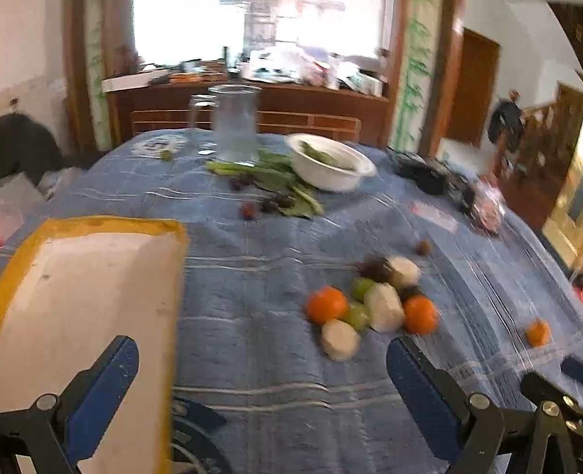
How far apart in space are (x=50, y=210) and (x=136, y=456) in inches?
15.57

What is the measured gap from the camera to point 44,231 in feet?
0.790

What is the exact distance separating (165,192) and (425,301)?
38.3 cm

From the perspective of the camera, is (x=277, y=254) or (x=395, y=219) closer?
(x=277, y=254)

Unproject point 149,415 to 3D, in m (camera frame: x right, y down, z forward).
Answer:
(-0.100, 0.128, 0.165)

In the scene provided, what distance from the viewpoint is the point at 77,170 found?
33.19 inches

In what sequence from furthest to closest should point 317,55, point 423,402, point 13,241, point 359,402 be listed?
point 317,55 > point 13,241 > point 359,402 > point 423,402

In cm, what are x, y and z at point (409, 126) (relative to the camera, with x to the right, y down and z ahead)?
(57.4, -53.2, 126.8)

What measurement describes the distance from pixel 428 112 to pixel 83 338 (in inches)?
57.17

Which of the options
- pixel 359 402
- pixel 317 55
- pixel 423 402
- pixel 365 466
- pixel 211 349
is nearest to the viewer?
pixel 423 402

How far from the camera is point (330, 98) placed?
1.051 metres

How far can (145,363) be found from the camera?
19.9cm

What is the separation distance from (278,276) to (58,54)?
1.794 metres

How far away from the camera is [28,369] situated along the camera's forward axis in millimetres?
158

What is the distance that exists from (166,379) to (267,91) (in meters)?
1.081

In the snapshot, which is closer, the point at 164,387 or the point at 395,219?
the point at 164,387

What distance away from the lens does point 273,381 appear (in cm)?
20.3

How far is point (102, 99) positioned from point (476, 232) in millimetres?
1616

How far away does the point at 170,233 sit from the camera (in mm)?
296

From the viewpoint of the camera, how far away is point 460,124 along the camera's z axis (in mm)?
4005

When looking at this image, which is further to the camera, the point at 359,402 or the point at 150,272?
the point at 150,272

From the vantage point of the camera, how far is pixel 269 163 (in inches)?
19.73

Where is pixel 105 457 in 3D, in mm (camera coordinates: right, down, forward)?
(-124, 152, 128)
